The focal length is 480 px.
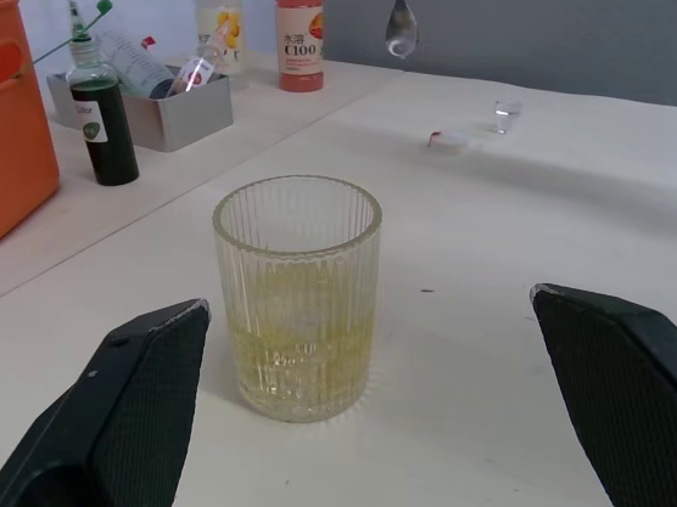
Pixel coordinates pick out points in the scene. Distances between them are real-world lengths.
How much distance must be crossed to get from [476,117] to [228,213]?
18.08 inches

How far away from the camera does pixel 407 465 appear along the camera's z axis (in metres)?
0.203

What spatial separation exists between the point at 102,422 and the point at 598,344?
0.247 ft

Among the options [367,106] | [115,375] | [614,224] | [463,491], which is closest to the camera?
[115,375]

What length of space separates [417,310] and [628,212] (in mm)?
225

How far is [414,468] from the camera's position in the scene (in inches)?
7.92

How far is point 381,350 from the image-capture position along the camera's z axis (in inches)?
10.23

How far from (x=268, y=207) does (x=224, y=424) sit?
103 millimetres

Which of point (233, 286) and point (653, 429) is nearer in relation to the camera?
point (653, 429)

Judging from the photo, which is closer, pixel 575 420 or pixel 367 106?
pixel 575 420

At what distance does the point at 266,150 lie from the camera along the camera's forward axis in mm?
495

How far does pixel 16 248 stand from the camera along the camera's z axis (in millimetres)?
343

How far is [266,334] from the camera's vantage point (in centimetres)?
19.8

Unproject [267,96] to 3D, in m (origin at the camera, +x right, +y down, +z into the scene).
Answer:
(-0.097, -0.211, 0.649)

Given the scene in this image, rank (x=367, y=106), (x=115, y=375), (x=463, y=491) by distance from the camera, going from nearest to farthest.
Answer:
(x=115, y=375) < (x=463, y=491) < (x=367, y=106)

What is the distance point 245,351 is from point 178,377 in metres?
0.130

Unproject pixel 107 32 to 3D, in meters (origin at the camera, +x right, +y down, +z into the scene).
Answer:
(-0.259, -0.249, 0.533)

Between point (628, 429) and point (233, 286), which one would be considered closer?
point (628, 429)

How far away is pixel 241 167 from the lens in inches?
18.13

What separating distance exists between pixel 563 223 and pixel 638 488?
338 millimetres

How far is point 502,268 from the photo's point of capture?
0.324 meters

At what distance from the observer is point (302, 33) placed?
62.7 centimetres

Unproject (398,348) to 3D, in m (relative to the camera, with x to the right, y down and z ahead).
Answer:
(0.032, 0.052, 0.261)
